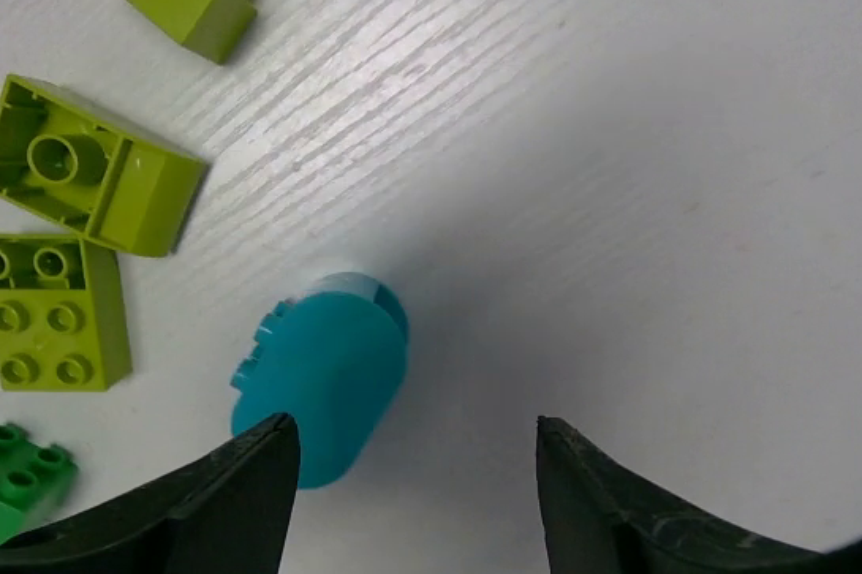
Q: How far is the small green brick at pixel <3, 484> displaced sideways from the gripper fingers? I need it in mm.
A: About 127 mm to the left, I think.
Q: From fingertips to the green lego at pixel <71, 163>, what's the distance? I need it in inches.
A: I estimate 4.9 in.
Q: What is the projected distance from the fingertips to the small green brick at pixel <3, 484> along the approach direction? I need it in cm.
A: 0.6 cm ahead.
